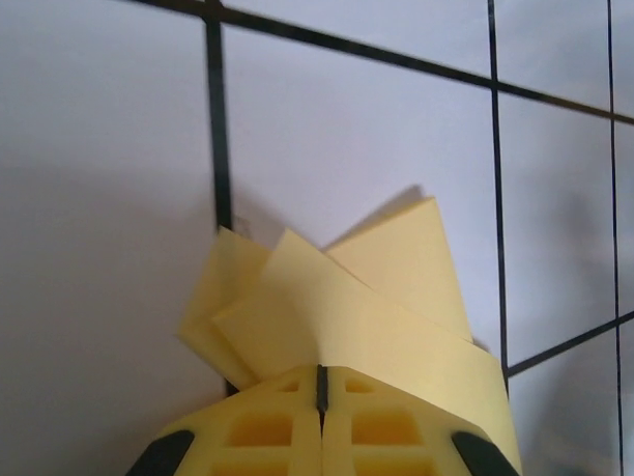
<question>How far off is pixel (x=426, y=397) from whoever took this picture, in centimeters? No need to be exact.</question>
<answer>12 centimeters</answer>
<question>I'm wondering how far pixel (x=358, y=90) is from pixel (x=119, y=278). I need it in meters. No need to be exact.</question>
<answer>0.07 meters</answer>
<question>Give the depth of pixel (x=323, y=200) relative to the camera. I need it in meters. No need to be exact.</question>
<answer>0.10 meters</answer>
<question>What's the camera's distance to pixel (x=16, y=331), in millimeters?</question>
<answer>64 millimeters</answer>
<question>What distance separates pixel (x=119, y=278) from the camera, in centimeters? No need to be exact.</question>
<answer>7 centimeters</answer>
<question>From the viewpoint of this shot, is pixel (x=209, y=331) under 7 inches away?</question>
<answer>Yep</answer>
